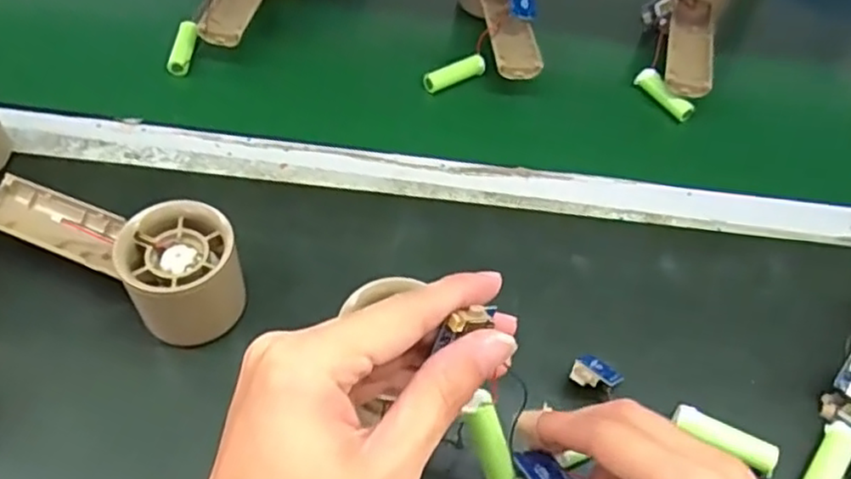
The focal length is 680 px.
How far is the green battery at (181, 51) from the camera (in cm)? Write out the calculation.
Endpoints: (191, 20), (175, 76)
Real size ≈ 4.3 cm
Size in pixels = sqrt((191 - 175)^2 + (76 - 20)^2) = 58 px
Distance = focal length * real size / size in pixels = 680 * 4.3 / 58 = 50.4 cm
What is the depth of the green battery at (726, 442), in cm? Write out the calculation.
Endpoints: (676, 407), (776, 465)
Real size ≈ 5.8 cm
Size in pixels = sqrt((776 - 676)^2 + (465 - 407)^2) = 116 px
Distance = focal length * real size / size in pixels = 680 * 5.8 / 116 = 34.0 cm
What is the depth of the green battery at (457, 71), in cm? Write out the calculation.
Endpoints: (423, 85), (484, 61)
Real size ≈ 5.0 cm
Size in pixels = sqrt((484 - 423)^2 + (85 - 61)^2) = 66 px
Distance = focal length * real size / size in pixels = 680 * 5.0 / 66 = 51.5 cm
